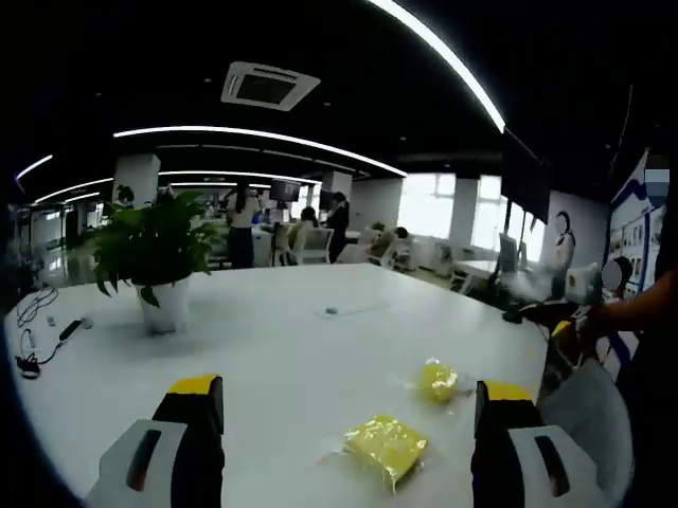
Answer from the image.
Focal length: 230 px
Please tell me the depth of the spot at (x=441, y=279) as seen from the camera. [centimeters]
405.9 cm
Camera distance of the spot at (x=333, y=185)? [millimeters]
5758 mm
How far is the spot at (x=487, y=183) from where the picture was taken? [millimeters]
3762 mm
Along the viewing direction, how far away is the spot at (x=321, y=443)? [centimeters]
23.4 cm
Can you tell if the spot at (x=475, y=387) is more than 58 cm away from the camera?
no
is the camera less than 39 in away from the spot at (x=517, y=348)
yes
